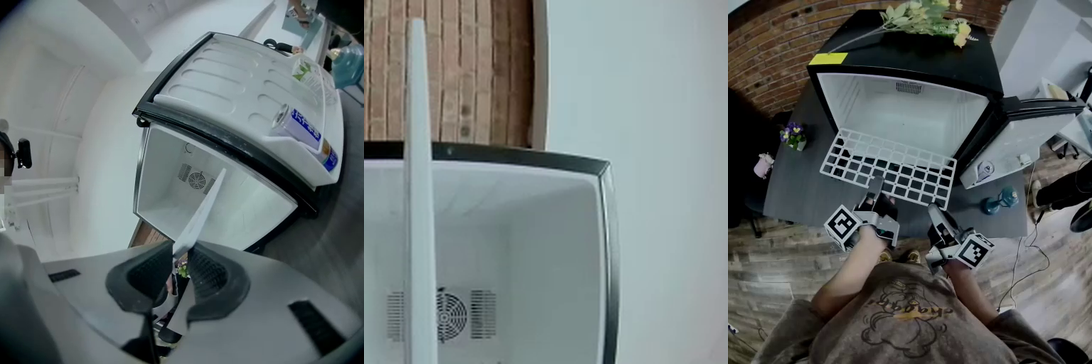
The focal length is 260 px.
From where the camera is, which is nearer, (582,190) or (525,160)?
(525,160)

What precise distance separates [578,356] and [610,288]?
0.089 meters

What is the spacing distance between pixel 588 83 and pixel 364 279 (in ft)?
2.860

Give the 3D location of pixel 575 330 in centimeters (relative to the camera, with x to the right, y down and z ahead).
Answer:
(4.7, 17.1, 29.6)

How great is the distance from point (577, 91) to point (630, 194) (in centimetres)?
39.1

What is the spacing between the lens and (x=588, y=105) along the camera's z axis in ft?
3.021

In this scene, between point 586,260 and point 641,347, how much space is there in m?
1.114

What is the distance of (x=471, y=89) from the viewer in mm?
852

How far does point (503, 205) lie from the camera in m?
0.379

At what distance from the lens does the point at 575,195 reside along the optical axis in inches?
13.28

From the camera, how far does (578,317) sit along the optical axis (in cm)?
29.6

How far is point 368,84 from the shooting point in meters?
0.686

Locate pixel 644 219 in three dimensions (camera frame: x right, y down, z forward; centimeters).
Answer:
(38.0, 12.6, 106.7)

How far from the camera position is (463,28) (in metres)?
0.839

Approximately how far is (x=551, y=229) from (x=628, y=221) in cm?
71.7

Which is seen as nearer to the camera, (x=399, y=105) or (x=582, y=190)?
(x=582, y=190)

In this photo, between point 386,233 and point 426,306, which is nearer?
point 426,306

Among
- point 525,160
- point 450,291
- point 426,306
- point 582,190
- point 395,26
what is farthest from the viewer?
point 395,26

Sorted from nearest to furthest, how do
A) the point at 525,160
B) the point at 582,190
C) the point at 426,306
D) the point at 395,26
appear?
the point at 426,306, the point at 525,160, the point at 582,190, the point at 395,26

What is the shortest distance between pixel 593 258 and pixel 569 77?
2.336 ft

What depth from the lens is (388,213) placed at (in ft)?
1.060

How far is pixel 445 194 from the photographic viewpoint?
0.993ft

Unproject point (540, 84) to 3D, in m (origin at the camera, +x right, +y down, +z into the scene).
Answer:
(-0.003, -0.308, 0.886)
